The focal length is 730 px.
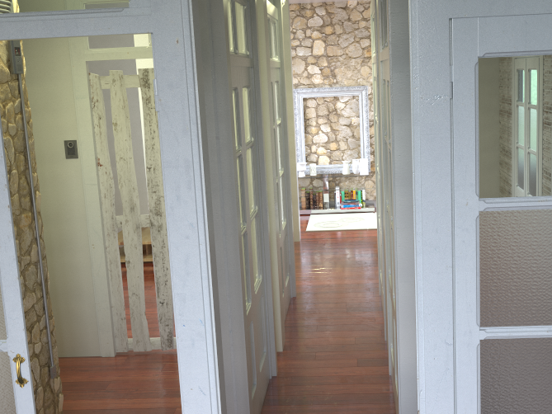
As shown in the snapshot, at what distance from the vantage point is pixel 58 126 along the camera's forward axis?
530 cm

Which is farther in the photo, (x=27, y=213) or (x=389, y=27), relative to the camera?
(x=27, y=213)

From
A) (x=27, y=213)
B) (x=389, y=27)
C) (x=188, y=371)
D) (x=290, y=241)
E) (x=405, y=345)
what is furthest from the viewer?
(x=290, y=241)

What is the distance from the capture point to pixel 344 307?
637cm

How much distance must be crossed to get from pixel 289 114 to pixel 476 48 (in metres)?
6.51

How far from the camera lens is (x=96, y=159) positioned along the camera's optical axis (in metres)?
5.34

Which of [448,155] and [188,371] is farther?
[188,371]

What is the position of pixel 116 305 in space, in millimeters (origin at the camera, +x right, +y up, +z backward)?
(-1185, -735, -5538)

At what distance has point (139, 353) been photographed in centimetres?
560

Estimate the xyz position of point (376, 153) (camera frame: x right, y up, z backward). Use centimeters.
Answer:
(88, 46, -632)

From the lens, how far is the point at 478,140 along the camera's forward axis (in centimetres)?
226

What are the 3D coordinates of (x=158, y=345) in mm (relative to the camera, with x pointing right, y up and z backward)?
(-881, -1044, -5590)

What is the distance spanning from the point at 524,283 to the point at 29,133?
9.30ft

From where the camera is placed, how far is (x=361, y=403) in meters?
4.52

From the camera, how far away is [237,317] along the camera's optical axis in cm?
370

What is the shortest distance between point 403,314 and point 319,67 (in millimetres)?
7368

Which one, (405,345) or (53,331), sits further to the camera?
(53,331)

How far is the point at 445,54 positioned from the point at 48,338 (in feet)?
9.70

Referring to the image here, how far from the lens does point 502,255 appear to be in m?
2.32

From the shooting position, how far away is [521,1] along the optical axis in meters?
2.15

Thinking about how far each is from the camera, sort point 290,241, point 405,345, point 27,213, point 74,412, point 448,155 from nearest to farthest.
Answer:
point 448,155
point 405,345
point 27,213
point 74,412
point 290,241

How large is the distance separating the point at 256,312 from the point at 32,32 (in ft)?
8.21

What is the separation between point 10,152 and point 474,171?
2.55 m
